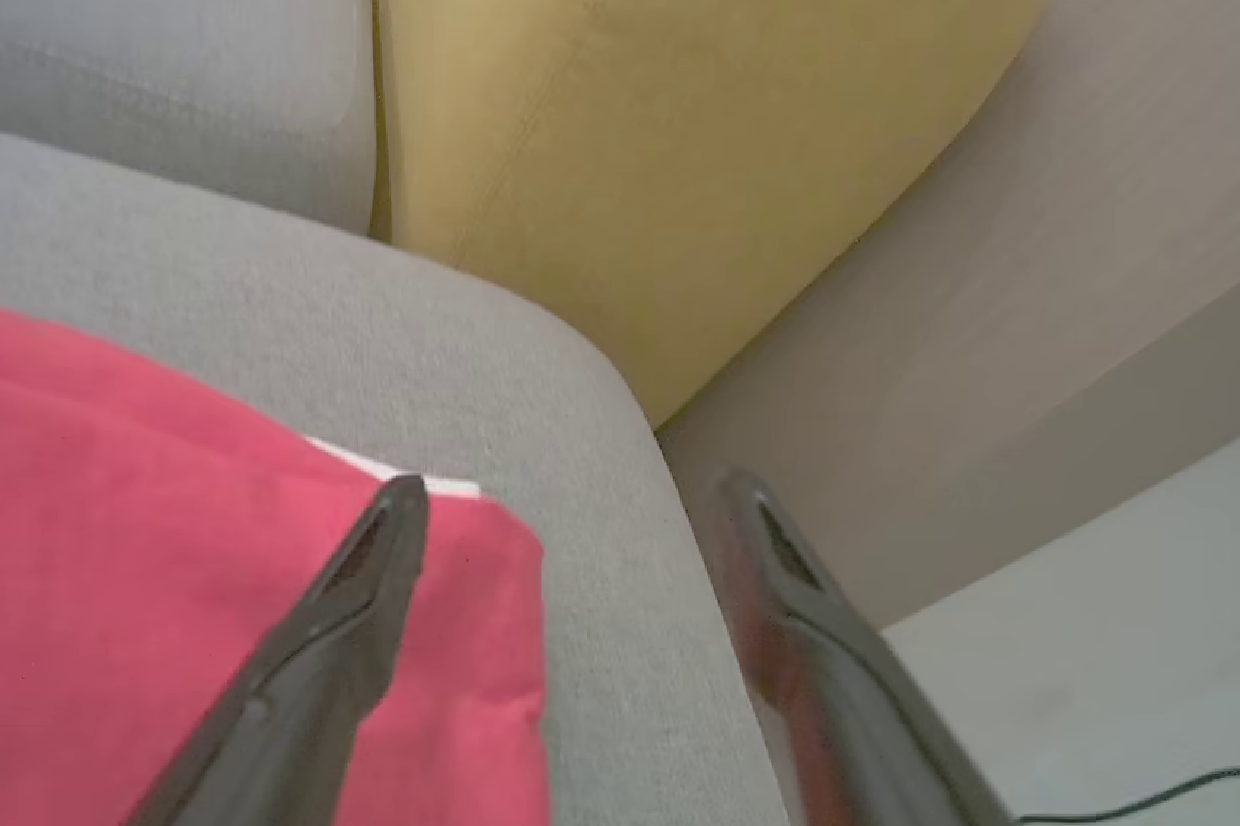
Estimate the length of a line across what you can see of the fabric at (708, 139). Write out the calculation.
Actual size: about 39.7 cm
Edge pixels: (388, 139), (950, 139)
Apparent size = 950 - 388 = 562 px
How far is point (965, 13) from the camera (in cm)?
42.3
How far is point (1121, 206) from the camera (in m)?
0.433
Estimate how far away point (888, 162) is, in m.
0.500
